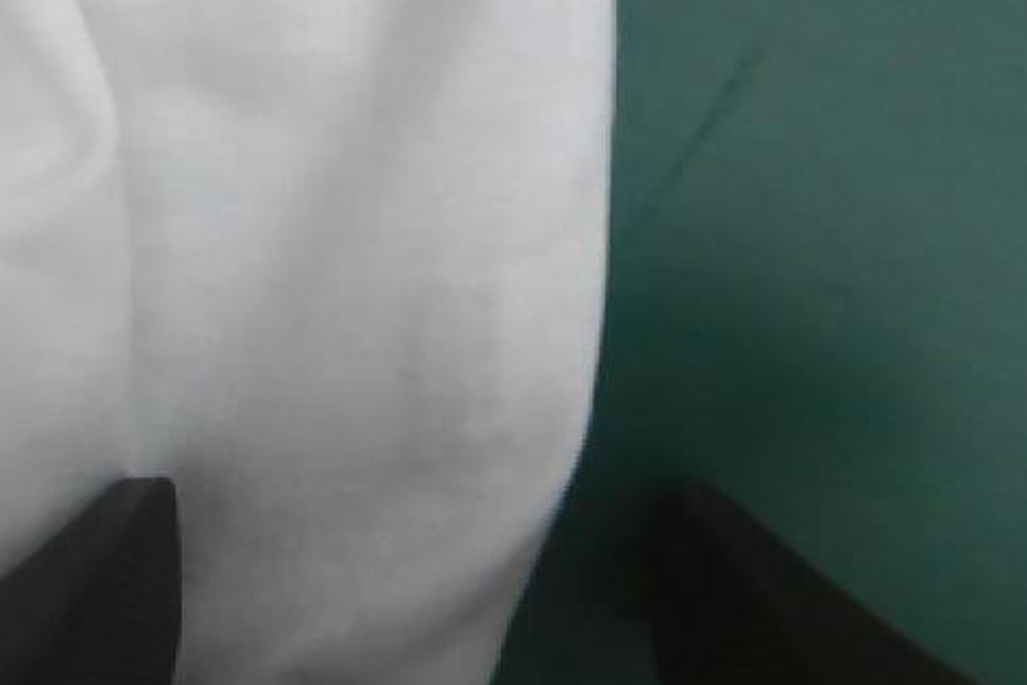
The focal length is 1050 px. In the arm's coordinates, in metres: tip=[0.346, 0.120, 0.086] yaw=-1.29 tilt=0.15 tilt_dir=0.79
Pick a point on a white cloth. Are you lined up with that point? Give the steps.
White cloth: pixel (259, 242)
Spot straight below the gripper: (418, 556)
Gap right in the picture ≈ -0.019 m
Gap up in the picture ≈ 0.036 m
Picture right, in the arm's axes = (cos(yaw), sin(yaw)) = (cos(-1.29), sin(-1.29)) = (0.277, -0.961)
Picture up, in the arm's axes = (-sin(yaw), cos(yaw)) = (0.961, 0.277)
Move = gap right × picture right + gap up × picture up = -0.019 × (0.277, -0.961) + 0.036 × (0.961, 0.277) = (0.029, 0.028) m
Goal = tip + move = (0.346, 0.120) + (0.029, 0.028) = (0.375, 0.148) m
Length of the move = √(0.029² + 0.028²) = 0.040 m
Lined up (within 0.02 m)? 0.040 ≥ 0.02, so no
